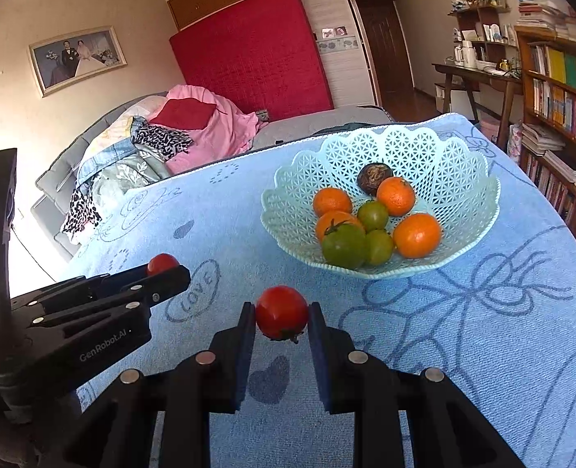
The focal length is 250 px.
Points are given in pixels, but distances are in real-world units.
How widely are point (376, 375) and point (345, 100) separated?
342.2cm

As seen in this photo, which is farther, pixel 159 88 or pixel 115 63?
pixel 159 88

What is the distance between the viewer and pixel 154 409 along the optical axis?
0.057 meters

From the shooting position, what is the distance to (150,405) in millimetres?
57

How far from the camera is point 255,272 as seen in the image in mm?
242

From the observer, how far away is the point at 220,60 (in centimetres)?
256.3

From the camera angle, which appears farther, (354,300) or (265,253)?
(265,253)

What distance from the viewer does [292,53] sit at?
239.1 centimetres

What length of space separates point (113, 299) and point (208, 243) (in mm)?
205

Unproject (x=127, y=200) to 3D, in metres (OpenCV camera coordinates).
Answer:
(-0.399, -0.090, 0.536)

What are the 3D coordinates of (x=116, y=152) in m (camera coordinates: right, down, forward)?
(-0.857, -0.427, 1.015)

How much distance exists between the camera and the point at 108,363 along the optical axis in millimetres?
72

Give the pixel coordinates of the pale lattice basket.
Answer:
(438, 163)

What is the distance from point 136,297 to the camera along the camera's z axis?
10.9 cm

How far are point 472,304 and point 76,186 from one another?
149.3cm

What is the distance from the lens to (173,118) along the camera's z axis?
5.091 feet

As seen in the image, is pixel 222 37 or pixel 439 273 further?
pixel 222 37

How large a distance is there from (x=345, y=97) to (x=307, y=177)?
125.33 inches
